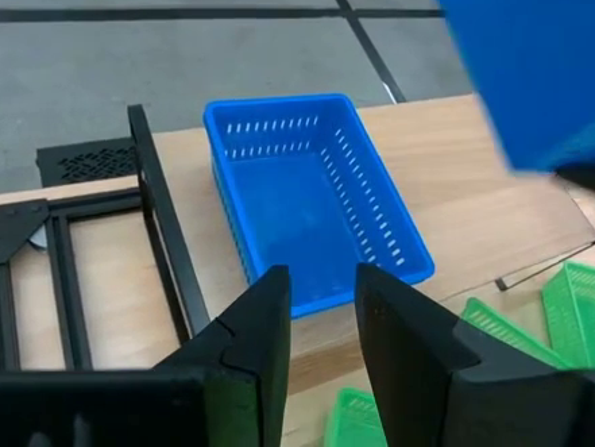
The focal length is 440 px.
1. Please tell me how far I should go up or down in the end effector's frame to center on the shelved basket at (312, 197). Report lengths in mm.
down: 53 millimeters
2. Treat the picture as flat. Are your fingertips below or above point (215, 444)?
above
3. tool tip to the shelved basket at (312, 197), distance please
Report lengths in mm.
232 millimeters
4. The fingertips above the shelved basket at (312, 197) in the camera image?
no
